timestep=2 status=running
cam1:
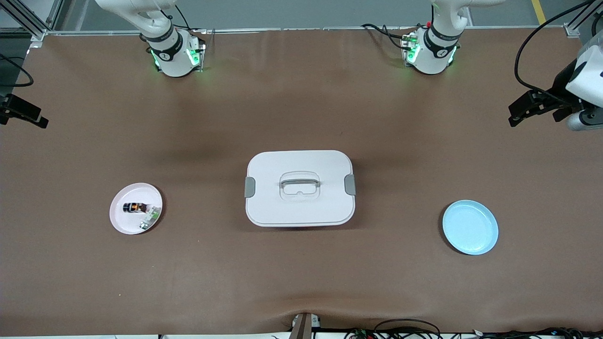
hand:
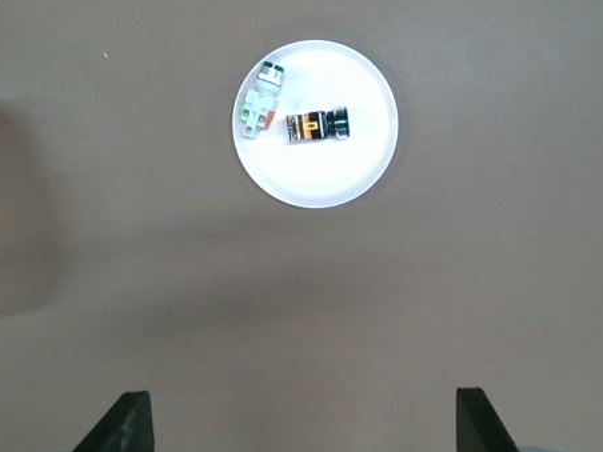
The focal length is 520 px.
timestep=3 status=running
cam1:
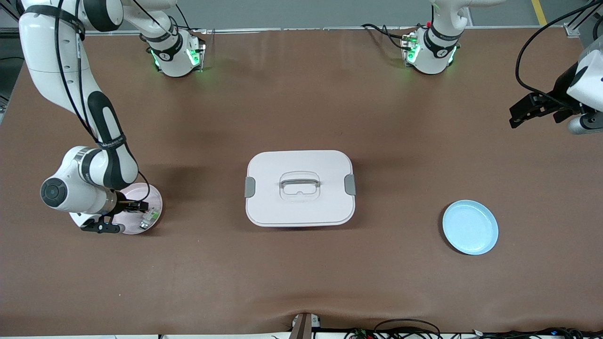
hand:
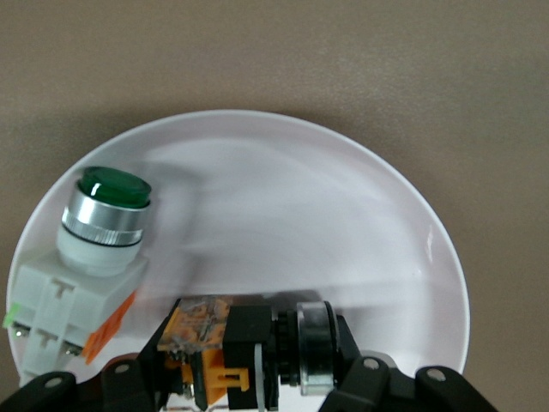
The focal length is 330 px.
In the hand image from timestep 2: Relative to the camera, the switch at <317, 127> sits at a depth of 55.6cm.
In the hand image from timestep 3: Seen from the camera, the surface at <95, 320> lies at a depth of 11.1cm.
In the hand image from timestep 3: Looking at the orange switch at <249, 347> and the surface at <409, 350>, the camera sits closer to the orange switch at <249, 347>.
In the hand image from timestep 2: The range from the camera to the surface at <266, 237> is 61.8cm.
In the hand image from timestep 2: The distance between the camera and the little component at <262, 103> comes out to 55.4cm.
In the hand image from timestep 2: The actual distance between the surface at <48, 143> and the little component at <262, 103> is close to 26.6cm.
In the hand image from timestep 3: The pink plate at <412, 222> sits 13.2cm from the camera.
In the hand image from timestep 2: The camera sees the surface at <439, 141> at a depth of 57.9cm.
